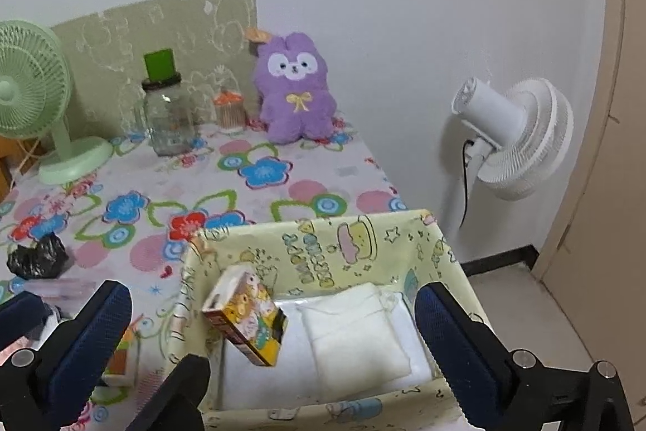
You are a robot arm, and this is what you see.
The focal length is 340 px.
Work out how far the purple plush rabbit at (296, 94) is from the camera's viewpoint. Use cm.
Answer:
58.5 centimeters
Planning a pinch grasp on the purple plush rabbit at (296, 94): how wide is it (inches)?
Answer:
4.8 inches
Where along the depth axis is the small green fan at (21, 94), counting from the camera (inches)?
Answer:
16.9 inches
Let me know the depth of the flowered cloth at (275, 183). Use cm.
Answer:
50.5 centimeters
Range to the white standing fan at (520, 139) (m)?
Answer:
0.571 meters
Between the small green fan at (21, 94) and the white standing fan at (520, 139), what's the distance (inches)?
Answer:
36.5 inches
